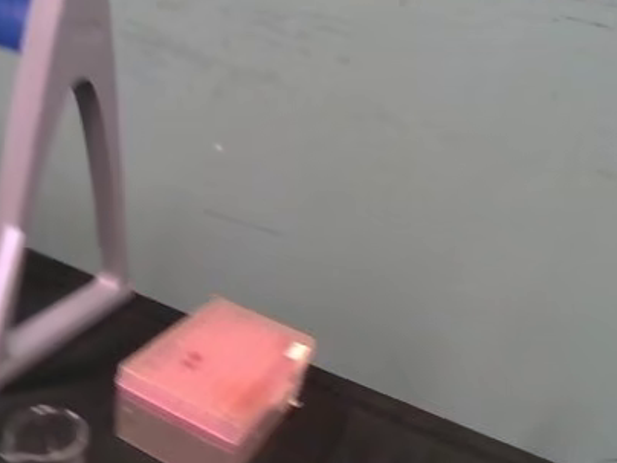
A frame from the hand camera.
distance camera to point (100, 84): 0.382 m.
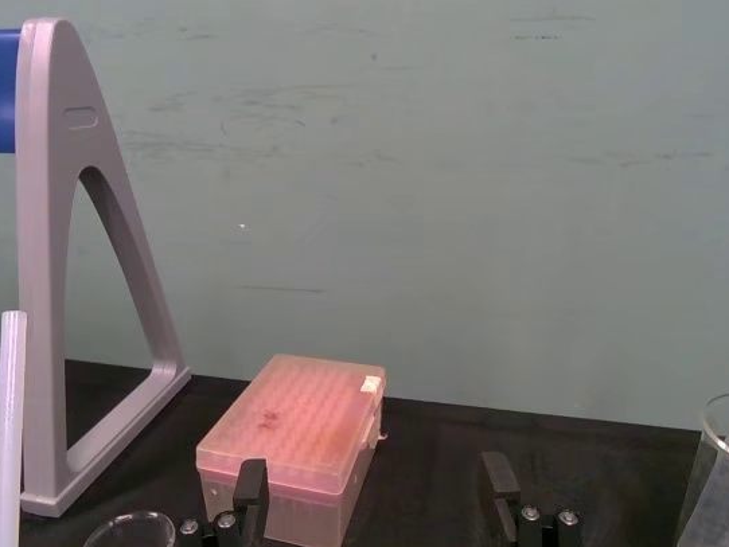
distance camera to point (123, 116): 0.676 m.
